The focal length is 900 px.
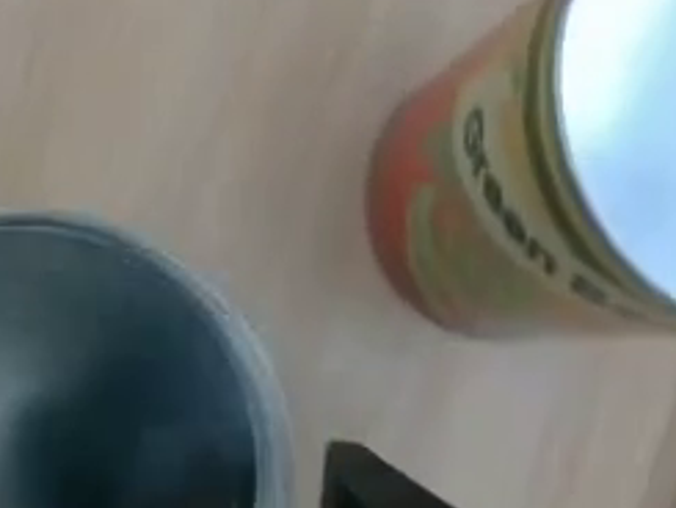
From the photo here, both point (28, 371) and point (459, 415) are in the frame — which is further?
point (459, 415)

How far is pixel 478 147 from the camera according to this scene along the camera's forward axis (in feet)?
0.533

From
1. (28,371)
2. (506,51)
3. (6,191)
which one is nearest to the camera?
(28,371)

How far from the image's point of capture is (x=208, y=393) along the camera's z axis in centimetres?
11.1

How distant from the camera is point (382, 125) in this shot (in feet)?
0.891

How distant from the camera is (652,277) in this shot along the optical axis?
0.130 m

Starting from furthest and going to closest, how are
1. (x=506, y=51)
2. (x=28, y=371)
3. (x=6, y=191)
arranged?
(x=6, y=191)
(x=506, y=51)
(x=28, y=371)

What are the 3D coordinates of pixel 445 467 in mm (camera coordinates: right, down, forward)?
(30, 63, 267)

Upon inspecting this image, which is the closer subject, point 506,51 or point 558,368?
point 506,51

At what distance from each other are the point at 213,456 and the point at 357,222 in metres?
0.163

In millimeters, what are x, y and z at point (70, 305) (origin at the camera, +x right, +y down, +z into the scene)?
(-34, 6, 110)

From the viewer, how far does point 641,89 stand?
0.437ft

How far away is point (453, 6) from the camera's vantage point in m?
0.280

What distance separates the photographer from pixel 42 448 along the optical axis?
0.107 m

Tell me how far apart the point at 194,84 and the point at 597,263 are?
0.502 ft

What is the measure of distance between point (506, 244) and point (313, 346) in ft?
0.350

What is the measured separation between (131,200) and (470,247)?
0.366ft

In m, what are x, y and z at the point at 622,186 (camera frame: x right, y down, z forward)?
(0.038, -0.009, 0.131)

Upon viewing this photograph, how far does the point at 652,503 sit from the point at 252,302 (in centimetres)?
13.5

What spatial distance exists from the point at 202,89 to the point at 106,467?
170 mm

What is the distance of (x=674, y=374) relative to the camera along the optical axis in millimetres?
287

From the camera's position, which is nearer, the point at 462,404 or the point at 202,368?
the point at 202,368

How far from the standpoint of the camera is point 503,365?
27.3 cm
